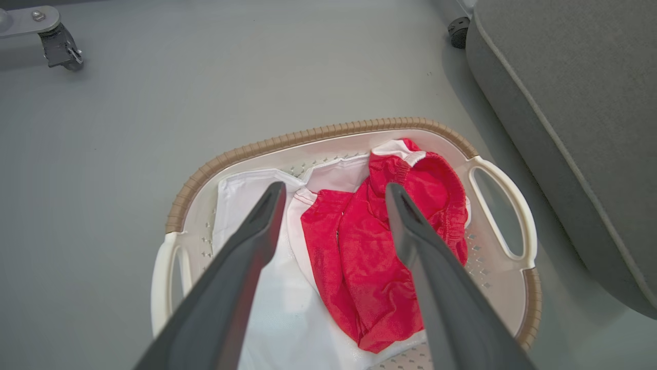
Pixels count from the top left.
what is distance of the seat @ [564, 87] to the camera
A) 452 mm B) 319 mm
B) 319 mm
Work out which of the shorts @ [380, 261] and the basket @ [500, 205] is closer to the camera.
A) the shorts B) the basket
A) the shorts
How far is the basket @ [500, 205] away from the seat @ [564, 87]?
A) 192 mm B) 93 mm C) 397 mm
A) 192 mm
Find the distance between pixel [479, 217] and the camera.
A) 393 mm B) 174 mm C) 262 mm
C) 262 mm
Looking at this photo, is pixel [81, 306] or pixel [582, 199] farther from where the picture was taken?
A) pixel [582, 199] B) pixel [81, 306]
A) pixel [582, 199]
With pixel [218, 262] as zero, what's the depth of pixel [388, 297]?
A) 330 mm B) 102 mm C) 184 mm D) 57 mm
C) 184 mm
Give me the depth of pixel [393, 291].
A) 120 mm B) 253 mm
B) 253 mm
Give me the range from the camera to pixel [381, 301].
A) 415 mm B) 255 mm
B) 255 mm
